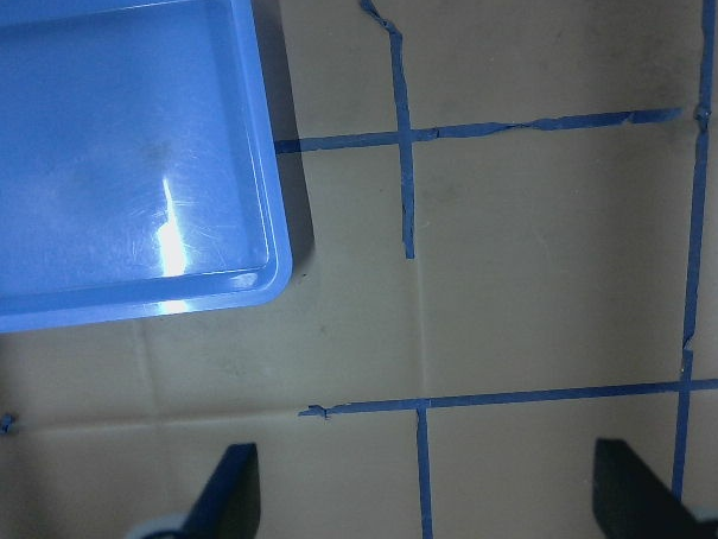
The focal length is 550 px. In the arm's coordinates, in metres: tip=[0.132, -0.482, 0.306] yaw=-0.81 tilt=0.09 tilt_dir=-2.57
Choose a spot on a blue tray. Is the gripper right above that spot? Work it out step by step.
Blue tray: pixel (140, 200)
Spot straight below the gripper: (402, 250)
Error right in the picture ≈ -0.216 m
Error up in the picture ≈ 0.048 m
Picture right, in the arm's axes = (cos(yaw), sin(yaw)) = (cos(-0.81), sin(-0.81)) = (0.689, -0.724)
Picture up, in the arm's axes = (-sin(yaw), cos(yaw)) = (0.724, 0.689)
Move = error right * picture right + error up * picture up = -0.216 * (0.689, -0.724) + 0.048 * (0.724, 0.689) = (-0.114, 0.189) m
Target = tip + move = (0.132, -0.482) + (-0.114, 0.189) = (0.018, -0.293) m
Length of the move = sqrt((-0.114)^2 + 0.189^2) = 0.221 m
Lined up (within 0.02 m)? 0.221 >= 0.02, so no
